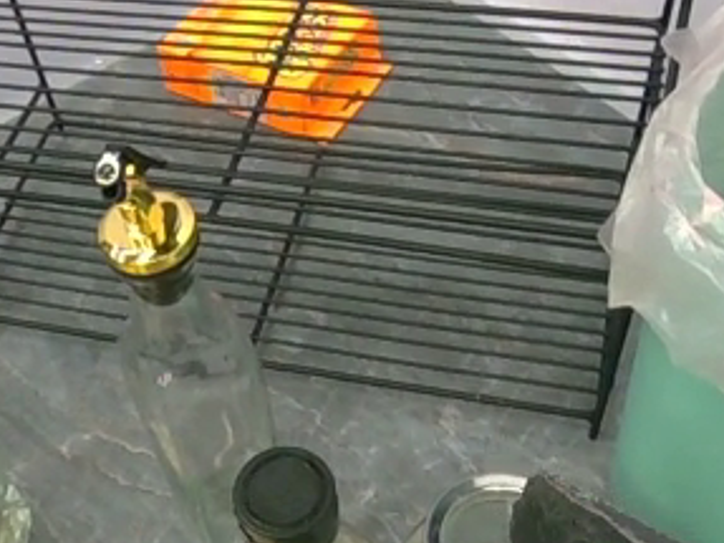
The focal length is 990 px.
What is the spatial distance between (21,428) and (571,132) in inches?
17.13

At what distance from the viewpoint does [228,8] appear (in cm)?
78.8

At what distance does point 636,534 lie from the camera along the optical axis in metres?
0.116

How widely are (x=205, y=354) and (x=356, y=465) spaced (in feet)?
0.708

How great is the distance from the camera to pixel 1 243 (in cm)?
69.8

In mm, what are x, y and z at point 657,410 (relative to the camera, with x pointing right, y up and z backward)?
(129, -62, -447)

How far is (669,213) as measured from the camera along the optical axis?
346 mm

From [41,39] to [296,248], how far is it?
33.6 centimetres

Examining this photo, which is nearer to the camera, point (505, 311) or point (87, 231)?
point (505, 311)

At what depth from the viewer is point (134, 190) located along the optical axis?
1.085 feet

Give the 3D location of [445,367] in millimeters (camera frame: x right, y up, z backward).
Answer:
(50, -60, -613)

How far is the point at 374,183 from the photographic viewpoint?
2.359 ft

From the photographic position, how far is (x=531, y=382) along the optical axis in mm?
604

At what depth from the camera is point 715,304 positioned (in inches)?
13.06

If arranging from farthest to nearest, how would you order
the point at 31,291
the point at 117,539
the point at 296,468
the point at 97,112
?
the point at 97,112 → the point at 31,291 → the point at 117,539 → the point at 296,468

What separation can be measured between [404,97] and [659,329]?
1.491ft

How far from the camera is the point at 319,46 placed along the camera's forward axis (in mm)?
758

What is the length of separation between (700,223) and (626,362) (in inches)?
11.10

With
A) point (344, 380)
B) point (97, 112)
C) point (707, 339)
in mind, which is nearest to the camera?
point (707, 339)

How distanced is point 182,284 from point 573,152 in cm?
43.7

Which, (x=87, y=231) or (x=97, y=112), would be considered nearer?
(x=87, y=231)

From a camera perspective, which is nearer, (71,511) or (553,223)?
(71,511)

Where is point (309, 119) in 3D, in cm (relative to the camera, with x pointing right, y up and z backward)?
(-4.1, 11.1, -74.9)
